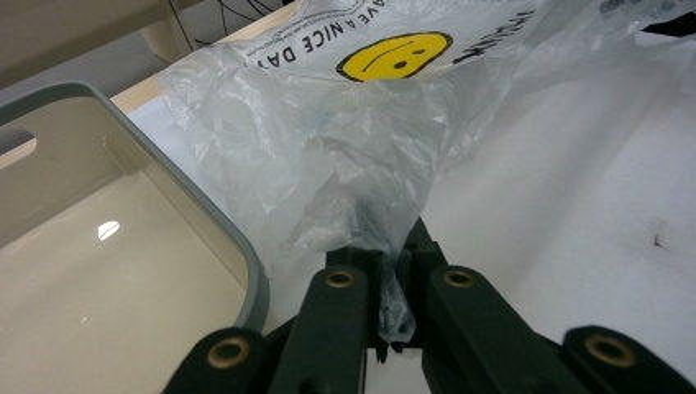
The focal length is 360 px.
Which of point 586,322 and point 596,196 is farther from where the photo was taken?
point 596,196

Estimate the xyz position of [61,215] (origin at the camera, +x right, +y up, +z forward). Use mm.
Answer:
(-236, -15, 291)

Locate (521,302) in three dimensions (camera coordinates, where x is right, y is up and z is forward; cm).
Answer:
(10.2, -6.2, 20.9)

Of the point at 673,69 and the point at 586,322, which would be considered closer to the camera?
the point at 586,322

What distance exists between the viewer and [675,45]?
350 millimetres

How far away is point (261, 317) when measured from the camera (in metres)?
0.13

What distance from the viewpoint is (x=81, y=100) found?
10.46 inches

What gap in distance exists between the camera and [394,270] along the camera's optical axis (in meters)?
0.09

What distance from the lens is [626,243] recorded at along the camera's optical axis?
225mm

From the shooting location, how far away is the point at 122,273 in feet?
0.81

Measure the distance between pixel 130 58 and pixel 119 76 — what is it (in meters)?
0.19

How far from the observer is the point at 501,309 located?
0.209 feet

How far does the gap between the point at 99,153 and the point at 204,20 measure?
208.9 centimetres

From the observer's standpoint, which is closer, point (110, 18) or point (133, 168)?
point (133, 168)

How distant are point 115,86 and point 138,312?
82.34 inches

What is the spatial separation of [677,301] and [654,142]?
13.7 centimetres

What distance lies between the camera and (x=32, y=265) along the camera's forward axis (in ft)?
0.86
